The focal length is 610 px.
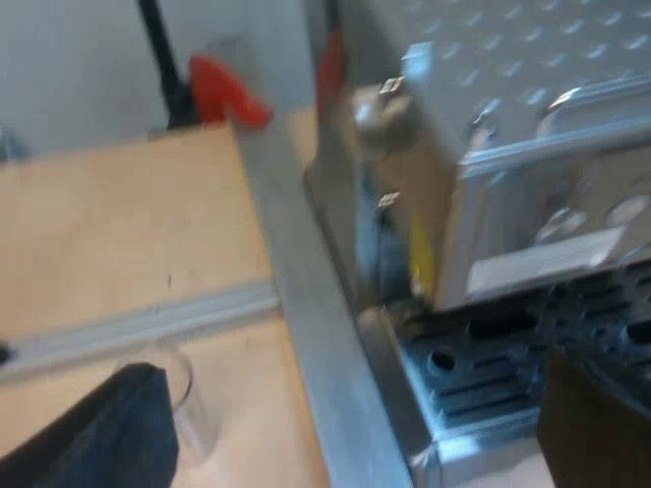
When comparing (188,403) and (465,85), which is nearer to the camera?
(465,85)

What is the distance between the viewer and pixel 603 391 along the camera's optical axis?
93 mm

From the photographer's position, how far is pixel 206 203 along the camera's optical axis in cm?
62.8

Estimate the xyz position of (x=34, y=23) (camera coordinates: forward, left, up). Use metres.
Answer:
(0.956, 0.461, 0.363)

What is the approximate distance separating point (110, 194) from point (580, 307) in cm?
46.2

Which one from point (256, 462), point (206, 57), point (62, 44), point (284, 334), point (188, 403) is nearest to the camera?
point (188, 403)

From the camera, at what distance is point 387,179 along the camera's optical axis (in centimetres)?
30.7

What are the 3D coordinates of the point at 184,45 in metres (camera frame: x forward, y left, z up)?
(0.915, 0.220, 0.316)

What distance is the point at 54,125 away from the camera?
1110 mm

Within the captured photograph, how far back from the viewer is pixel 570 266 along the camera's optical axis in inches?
10.93

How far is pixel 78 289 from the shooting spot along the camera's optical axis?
56.8 cm

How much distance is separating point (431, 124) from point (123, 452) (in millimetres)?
168

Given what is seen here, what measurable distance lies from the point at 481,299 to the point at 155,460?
198 mm

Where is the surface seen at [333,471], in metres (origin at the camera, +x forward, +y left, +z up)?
(0.408, 0.000, -0.140)

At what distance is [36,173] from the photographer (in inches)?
26.09

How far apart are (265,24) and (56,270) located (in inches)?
20.29

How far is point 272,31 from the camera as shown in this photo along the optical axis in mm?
924

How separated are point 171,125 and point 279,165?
0.23 meters

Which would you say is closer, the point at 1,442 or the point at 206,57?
the point at 1,442

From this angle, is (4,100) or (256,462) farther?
(4,100)

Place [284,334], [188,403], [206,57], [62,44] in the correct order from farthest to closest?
[62,44] > [206,57] > [284,334] > [188,403]

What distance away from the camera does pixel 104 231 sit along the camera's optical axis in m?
0.61

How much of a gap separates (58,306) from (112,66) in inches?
24.07
